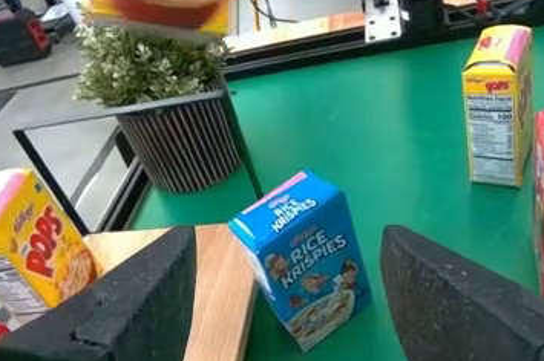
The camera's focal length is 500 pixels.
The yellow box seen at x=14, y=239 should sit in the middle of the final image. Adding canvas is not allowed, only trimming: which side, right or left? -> right
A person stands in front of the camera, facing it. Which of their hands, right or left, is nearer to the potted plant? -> right
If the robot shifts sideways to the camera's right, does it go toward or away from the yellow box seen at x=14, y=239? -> away from
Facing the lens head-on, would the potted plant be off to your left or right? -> right
